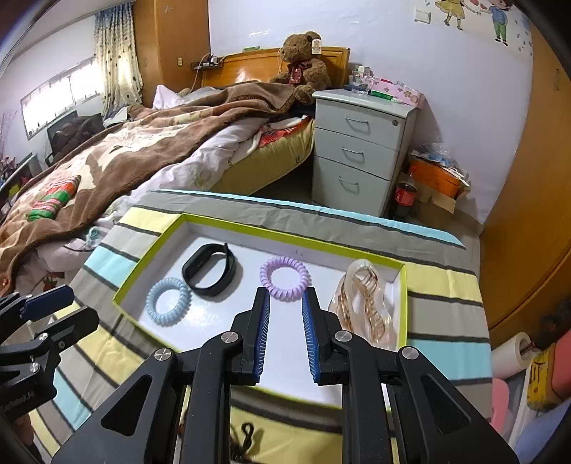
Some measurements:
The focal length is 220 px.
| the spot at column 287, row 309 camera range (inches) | 8.2 |
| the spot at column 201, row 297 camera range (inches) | 8.5 |
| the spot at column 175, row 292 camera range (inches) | 8.6 |
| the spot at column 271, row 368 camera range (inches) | 6.6 |
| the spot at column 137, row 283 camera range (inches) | 8.1 |
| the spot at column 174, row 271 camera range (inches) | 9.5 |
